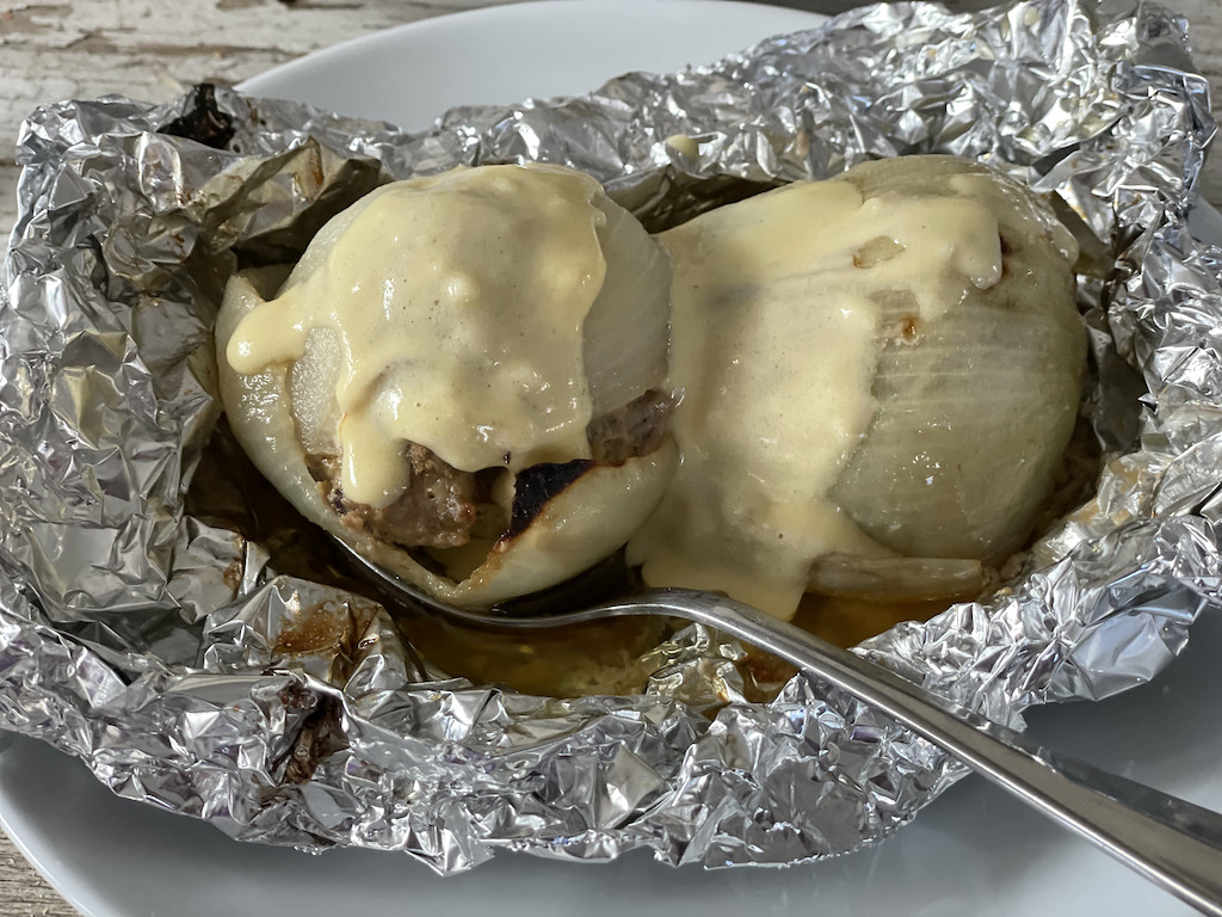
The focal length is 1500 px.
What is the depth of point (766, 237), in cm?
27.8
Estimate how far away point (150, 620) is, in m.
0.261
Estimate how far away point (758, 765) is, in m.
0.249
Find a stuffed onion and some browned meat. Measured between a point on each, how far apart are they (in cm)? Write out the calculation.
Stuffed onion: at (866, 385), depth: about 26.5 cm
Browned meat: at (467, 492), depth: about 26.1 cm
Gap across the image: about 7.3 cm
Depth gap = 26.5 - 26.1 = 0.4 cm
Distance = sqrt(gap across the image^2 + depth gap^2) = sqrt(7.3^2 + 0.4^2) = 7.3 cm
